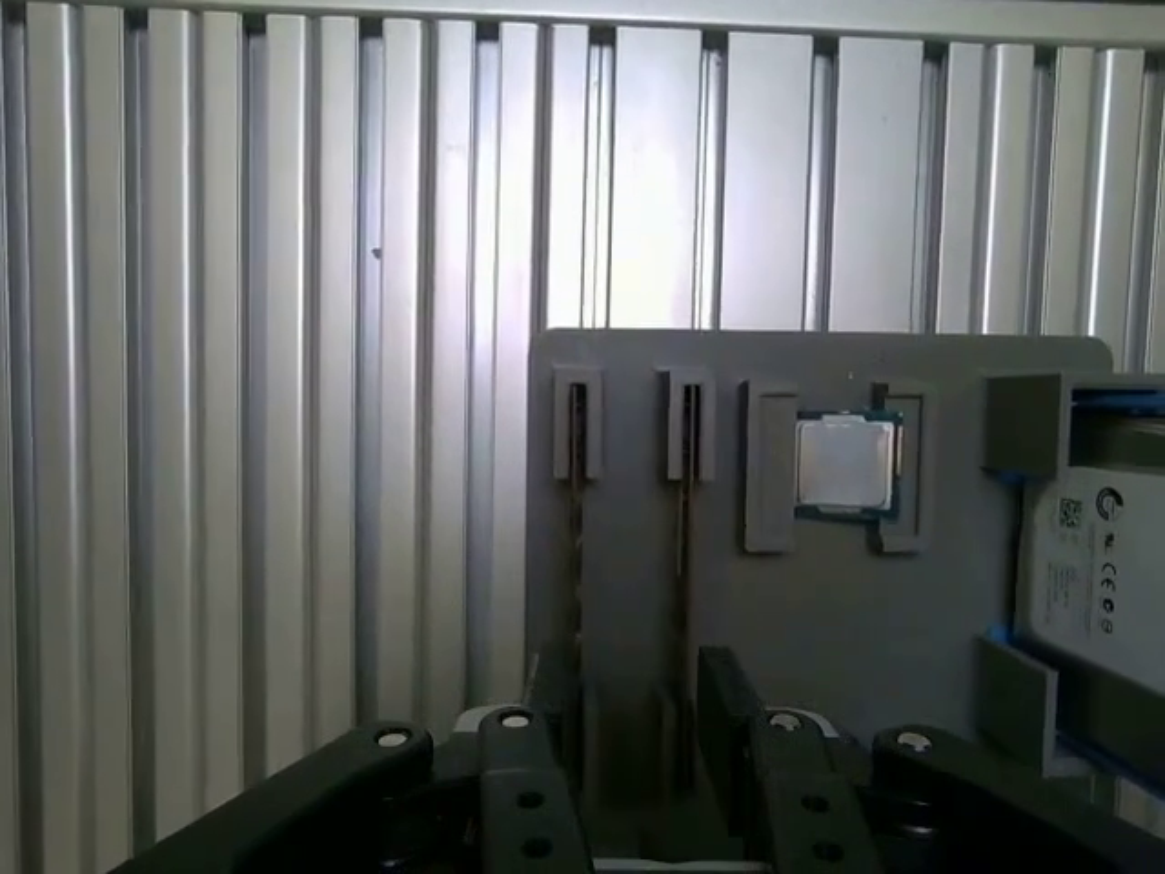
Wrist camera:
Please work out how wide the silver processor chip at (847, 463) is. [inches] about 1.2 in
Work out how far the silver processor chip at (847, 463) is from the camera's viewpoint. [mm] about 241 mm
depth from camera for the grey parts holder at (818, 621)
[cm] about 25.2 cm
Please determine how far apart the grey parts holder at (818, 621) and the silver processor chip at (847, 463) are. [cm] about 5.7 cm
